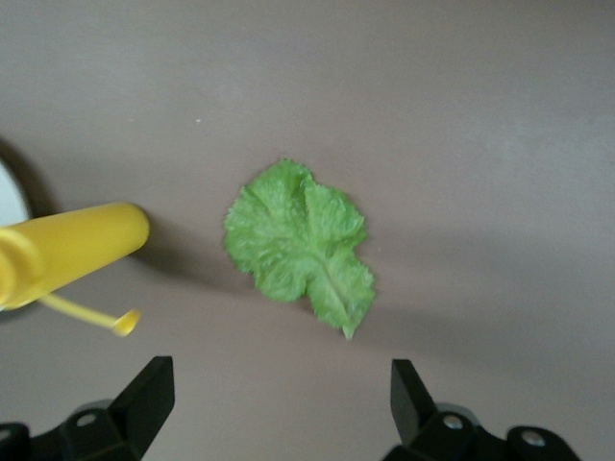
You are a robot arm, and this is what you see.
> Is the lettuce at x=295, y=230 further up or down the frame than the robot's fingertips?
Up
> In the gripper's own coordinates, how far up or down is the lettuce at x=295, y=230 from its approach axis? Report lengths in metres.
Up by 0.043 m
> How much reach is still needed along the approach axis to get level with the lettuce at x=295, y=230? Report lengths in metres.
0.166 m
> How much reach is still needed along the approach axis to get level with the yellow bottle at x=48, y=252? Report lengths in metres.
0.058 m
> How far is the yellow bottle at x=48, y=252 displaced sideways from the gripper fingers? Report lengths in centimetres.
Left by 14.2 cm
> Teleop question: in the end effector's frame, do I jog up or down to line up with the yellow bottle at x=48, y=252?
Up
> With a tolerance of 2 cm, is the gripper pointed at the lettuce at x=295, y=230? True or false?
False
